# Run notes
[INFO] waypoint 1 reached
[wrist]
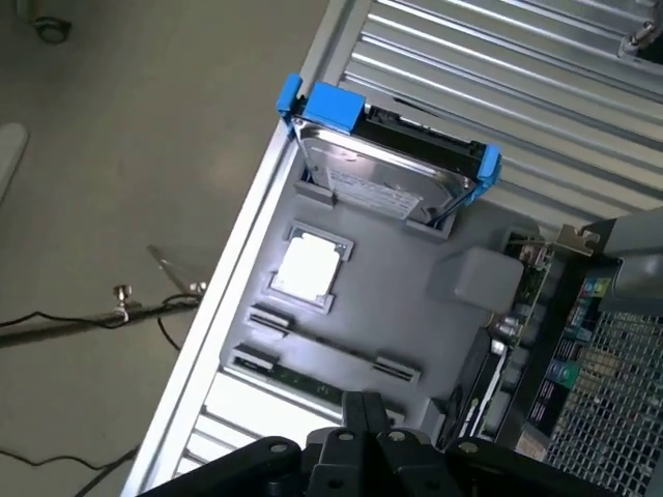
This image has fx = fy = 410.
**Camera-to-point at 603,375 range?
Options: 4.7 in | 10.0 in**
10.0 in

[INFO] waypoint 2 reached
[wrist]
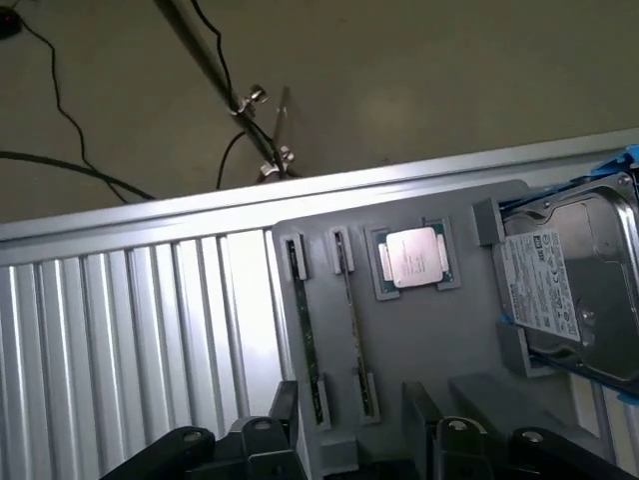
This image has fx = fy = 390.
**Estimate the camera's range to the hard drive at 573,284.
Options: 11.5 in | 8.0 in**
8.0 in

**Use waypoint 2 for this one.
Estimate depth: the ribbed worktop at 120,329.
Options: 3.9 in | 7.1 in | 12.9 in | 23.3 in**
12.9 in

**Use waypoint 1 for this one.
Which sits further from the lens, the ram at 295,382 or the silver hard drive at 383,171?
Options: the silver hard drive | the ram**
the ram

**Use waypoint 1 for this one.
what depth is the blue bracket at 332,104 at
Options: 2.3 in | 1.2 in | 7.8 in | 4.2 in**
7.8 in

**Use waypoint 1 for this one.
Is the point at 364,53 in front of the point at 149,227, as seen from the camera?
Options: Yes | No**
Yes

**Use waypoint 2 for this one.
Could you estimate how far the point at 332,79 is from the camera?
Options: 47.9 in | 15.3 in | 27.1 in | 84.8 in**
47.9 in

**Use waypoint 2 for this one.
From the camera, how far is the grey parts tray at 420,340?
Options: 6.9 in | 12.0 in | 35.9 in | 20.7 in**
12.0 in

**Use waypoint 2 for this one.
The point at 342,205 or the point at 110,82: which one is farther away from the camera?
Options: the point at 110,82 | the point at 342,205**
the point at 110,82

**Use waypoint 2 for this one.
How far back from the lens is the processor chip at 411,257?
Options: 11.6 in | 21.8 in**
11.6 in

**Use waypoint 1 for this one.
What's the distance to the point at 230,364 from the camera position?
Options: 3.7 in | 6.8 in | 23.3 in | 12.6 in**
12.6 in

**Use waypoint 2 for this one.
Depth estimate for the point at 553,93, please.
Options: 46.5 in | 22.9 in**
46.5 in

